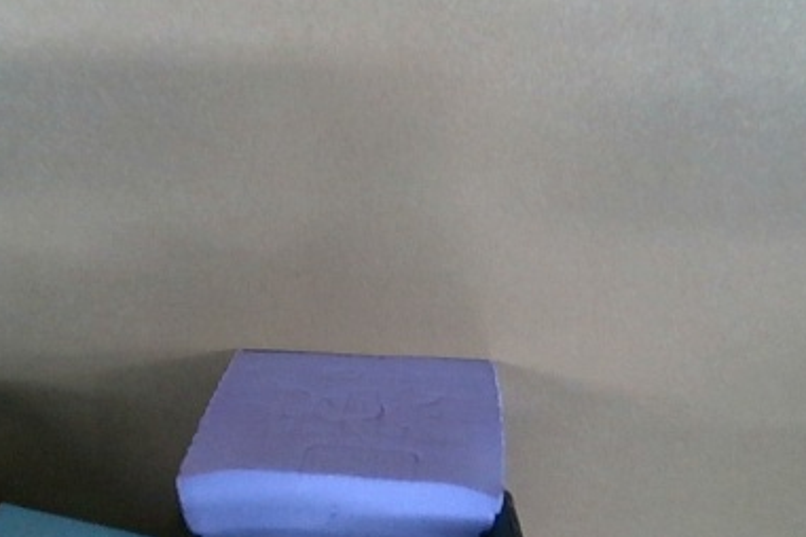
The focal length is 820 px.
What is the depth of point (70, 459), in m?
0.20
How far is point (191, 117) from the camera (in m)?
0.18
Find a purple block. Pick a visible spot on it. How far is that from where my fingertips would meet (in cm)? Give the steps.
Where the fingertips would meet: pixel (346, 531), depth ≈ 16.4 cm
Purple block: pixel (314, 440), depth ≈ 14.9 cm
Forward = object depth − fingertip depth = 14.9 − 16.4 = -1.5 cm
Right of the fingertips ≈ -0.5 cm
Down from the fingertips ≈ -2.2 cm
Distance = √(forward² + right² + down²) = √((-1.5)² + (-0.5)² + (-2.2)²) = 2.7 cm
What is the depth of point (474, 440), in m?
0.15
